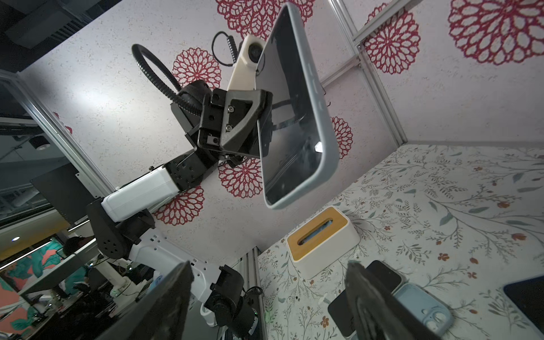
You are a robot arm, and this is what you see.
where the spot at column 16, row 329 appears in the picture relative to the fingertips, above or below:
Below
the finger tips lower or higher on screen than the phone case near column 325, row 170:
Lower
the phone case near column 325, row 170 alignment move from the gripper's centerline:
Right 26 millimeters; up 46 millimeters
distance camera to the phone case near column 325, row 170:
91 millimeters
